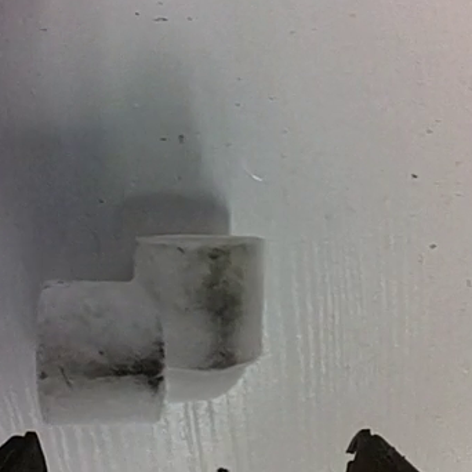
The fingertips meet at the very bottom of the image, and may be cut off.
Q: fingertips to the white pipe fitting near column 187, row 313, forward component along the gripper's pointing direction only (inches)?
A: 1.0
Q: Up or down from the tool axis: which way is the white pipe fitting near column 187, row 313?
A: up
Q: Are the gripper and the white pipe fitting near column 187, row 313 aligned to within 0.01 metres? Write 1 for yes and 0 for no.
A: 0
